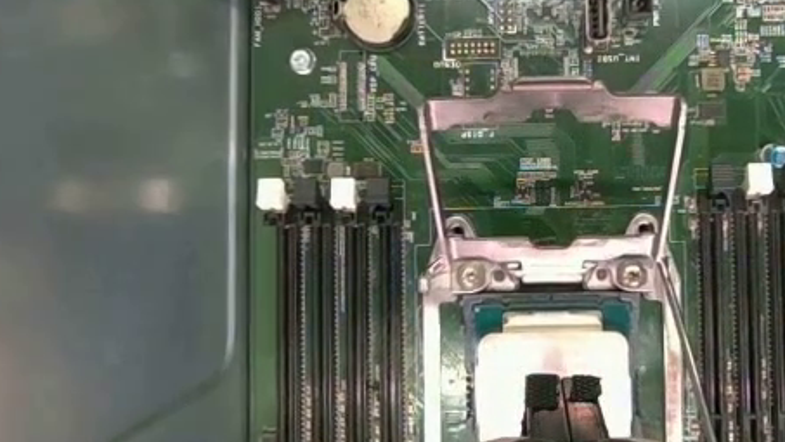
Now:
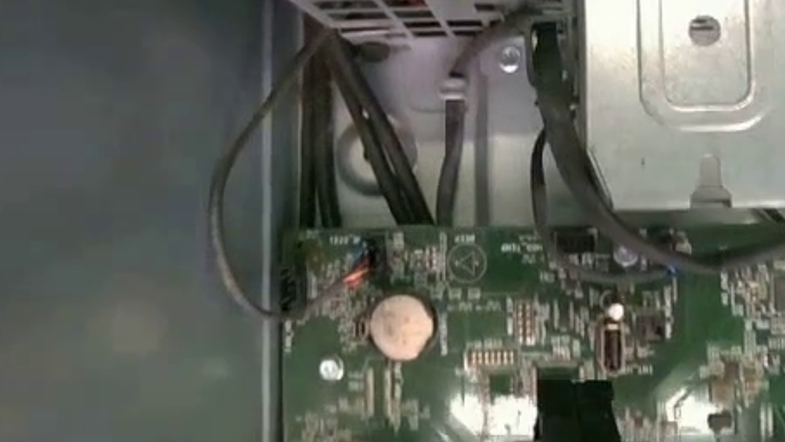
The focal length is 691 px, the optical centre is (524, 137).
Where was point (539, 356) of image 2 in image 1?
[521, 45]
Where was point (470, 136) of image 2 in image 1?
out of view
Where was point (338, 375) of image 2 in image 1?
[310, 66]
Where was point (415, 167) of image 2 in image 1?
out of view
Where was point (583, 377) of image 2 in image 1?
[567, 67]
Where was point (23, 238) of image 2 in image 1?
out of view
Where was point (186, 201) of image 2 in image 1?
out of view
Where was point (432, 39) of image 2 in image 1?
out of view
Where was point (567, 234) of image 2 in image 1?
out of view
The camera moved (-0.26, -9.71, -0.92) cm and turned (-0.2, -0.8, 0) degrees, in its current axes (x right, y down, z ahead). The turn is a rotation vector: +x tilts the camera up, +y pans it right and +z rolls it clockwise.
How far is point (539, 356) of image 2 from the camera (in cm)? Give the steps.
Match in image 1: (521, 45)
Lens distortion: small
With the camera's turn undone = (521, 45) rotated by (0.2, 0.8, 0) degrees = (531, 43)
Parallax in y = 43 - 356 = -313 px
Pixels from centre = 43 - 137 = -94 px
Depth = (focal length · move down - pixels from centre · move ahead) / parallax = (691 · (-9.71) - (-94) · (-0.92)) / (-313) = (-6709.61 - 86.48) / (-313) = -6796.09 / (-313) = 21.7 cm
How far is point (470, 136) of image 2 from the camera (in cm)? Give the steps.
Match in image 1: out of view, so can't triangulate
Depth by eye ≈ 23.6 cm
